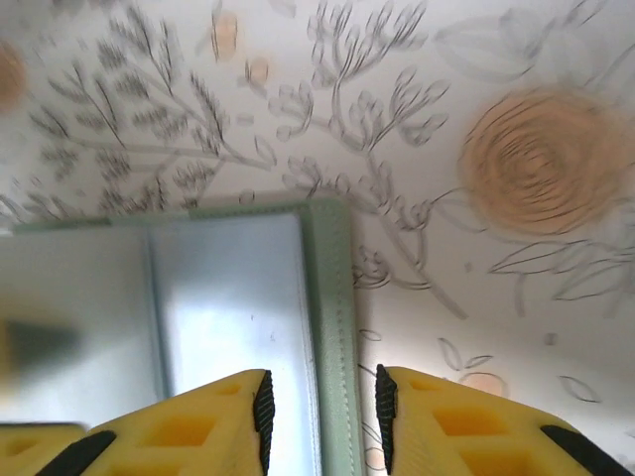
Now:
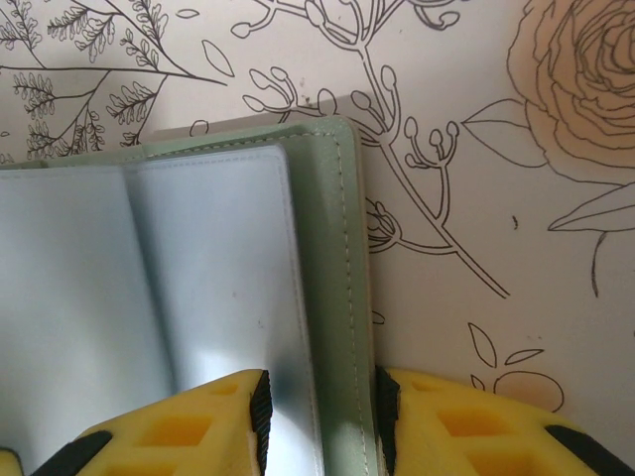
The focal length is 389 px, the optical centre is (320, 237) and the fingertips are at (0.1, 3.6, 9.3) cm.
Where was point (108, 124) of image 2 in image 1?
[173, 190]
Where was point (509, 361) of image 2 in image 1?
[468, 365]
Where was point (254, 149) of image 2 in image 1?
[275, 215]
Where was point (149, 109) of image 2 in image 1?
[208, 181]
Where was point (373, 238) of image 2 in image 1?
[372, 278]
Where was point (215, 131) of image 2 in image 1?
[258, 199]
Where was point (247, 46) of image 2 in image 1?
[287, 143]
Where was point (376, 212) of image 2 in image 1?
[374, 260]
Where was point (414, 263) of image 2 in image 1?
[400, 295]
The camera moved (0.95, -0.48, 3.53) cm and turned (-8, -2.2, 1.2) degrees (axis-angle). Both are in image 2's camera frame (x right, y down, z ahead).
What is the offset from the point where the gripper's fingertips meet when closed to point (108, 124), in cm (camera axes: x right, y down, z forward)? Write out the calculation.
Match in image 1: (173, 190)
Lens distortion: small
Without the rotation = (173, 190) rotated by (8, 2.2, -1.2) degrees = (185, 138)
Shift in x = 185 - 108 = 77 px
Pixels from centre = 185 - 320 = -135 px
Depth = (focal length * move right - pixels from centre * move ahead) / shift = (389 * 0.95 - (-135) * 3.53) / 77 = (369.55 - (-476.55)) / 77 = 846.1 / 77 = 11.0 cm
Right of the camera = (x - centre x) * depth / focal length = (108 - 320) * 11.0 / 389 = -6.0 cm
Down from the camera = (y - centre y) * depth / focal length = (124 - 237) * 11.0 / 389 = -3.2 cm
From the fingertips = (right, down, depth) - fingertips = (-6.0, -3.2, 11.0) - (0.1, 3.6, 9.3) = (-6.1, -6.8, 1.7) cm
Would the fingertips close on that exact spot? no
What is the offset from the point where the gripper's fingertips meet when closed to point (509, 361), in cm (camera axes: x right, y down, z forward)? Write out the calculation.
Match in image 1: (468, 365)
Lens distortion: small
Without the rotation = (468, 365) rotated by (8, 2.2, -1.2) degrees = (482, 305)
Shift in y = 305 - 361 = -56 px
Pixels from centre = 305 - 237 = 68 px
Depth = (focal length * move down - pixels from centre * move ahead) / shift = (389 * (-0.48) - 68 * 3.53) / (-56) = (-186.72 - 240.04) / (-56) = -426.76 / (-56) = 7.6 cm
Right of the camera = (x - centre x) * depth / focal length = (509 - 320) * 7.6 / 389 = 3.7 cm
Down from the camera = (y - centre y) * depth / focal length = (361 - 237) * 7.6 / 389 = 2.4 cm
From the fingertips = (right, down, depth) - fingertips = (3.7, 2.4, 7.6) - (0.1, 3.6, 9.3) = (3.6, -1.2, -1.7) cm
Would the fingertips close on that exact spot? maybe
